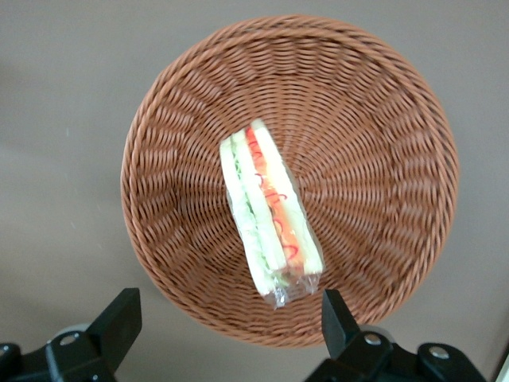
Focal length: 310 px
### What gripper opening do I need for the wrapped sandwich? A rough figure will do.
5 cm.

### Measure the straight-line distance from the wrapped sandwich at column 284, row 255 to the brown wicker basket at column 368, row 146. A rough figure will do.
16 cm.

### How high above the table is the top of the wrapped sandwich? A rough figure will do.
13 cm.

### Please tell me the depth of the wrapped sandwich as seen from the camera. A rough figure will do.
20 cm.

